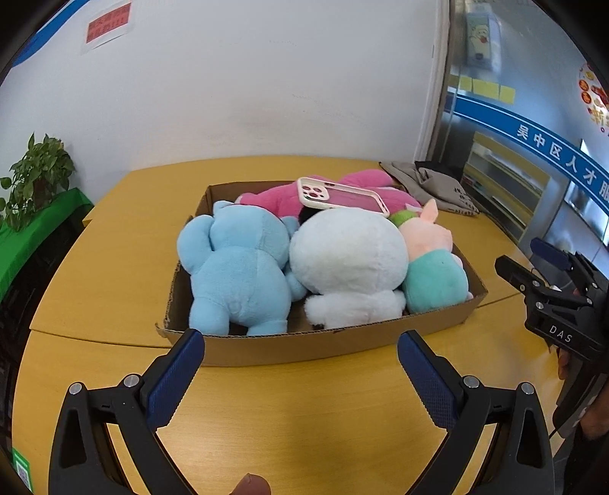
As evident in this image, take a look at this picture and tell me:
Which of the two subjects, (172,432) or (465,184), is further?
(465,184)

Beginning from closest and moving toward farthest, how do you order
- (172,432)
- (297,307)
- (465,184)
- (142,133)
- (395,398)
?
(172,432), (395,398), (297,307), (142,133), (465,184)

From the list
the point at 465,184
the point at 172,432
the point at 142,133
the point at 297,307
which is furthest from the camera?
the point at 465,184

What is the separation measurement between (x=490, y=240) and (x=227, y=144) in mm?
1018

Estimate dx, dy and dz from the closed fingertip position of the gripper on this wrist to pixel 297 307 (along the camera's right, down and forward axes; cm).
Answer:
(-0.6, 3.2, 20.7)

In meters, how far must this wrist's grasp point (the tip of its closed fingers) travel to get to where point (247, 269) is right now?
0.143

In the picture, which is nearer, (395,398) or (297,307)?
(395,398)

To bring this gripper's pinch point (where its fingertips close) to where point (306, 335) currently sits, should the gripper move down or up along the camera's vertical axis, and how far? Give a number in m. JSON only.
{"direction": "down", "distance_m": 0.037}

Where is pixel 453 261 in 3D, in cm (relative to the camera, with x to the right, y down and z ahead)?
(22.5, -0.2, 29.3)

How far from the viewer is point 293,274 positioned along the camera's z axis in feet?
1.026

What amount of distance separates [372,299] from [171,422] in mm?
291

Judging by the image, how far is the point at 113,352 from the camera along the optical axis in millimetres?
246

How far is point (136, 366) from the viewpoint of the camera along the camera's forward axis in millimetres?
240

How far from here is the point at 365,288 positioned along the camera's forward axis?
0.875ft

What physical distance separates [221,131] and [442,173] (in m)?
0.921

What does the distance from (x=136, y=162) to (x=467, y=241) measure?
1.259 m

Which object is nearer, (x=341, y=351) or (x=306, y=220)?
(x=341, y=351)

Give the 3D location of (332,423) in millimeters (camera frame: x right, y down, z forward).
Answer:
(37, 187, 224)

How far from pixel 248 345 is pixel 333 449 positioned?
6.18 inches

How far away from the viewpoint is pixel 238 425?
213 mm

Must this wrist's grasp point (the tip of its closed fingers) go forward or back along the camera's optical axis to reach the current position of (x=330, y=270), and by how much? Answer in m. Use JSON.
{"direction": "forward", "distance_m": 0.137}

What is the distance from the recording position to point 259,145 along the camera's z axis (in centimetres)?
84.7

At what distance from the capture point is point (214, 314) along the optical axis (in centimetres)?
23.2

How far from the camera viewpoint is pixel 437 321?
28.2 cm

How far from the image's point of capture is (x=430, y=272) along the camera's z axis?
294 millimetres

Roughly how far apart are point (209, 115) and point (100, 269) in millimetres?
685

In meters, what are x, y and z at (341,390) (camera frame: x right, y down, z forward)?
(0.050, 0.159, 0.256)
